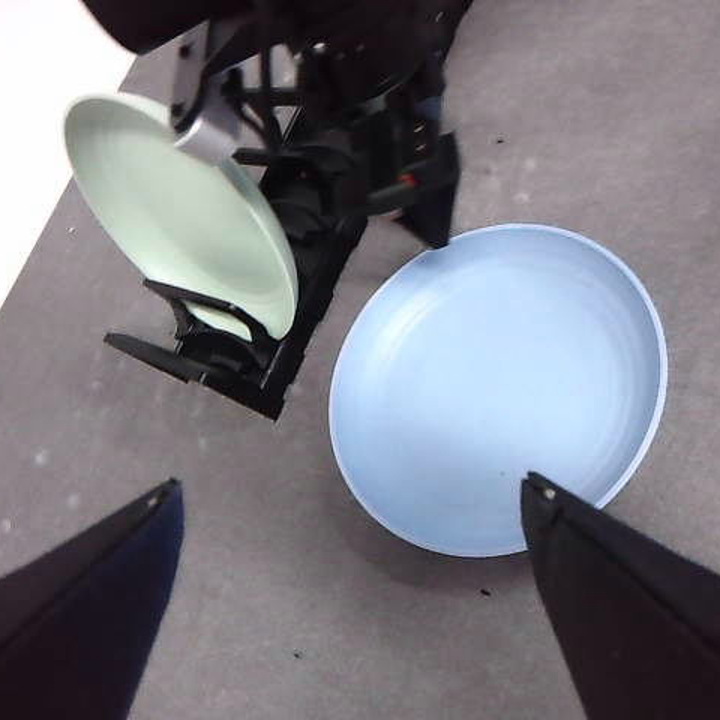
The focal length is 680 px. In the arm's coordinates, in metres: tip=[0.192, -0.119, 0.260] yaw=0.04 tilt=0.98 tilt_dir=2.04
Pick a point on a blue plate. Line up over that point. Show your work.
Blue plate: at (503, 359)
Where the gripper would land: (644, 634)
Error right in the picture ≈ -0.045 m
Error up in the picture ≈ 0.153 m
Picture right, in the arm's axes = (cos(yaw), sin(yaw)) = (cos(0.04), sin(0.04)) = (0.999, 0.040)
Picture up, in the arm's axes = (-sin(yaw), cos(yaw)) = (-0.040, 0.999)
Move = error right * picture right + error up * picture up = -0.045 * (0.999, 0.040) + 0.153 * (-0.040, 0.999) = (-0.051, 0.151) m
Goal = tip + move = (0.192, -0.119) + (-0.051, 0.151) = (0.141, 0.032) m
Length of the move = sqrt((-0.051)^2 + 0.151^2) = 0.159 m
Lined up already (within 0.02 m)? 0.159 >= 0.02, so no
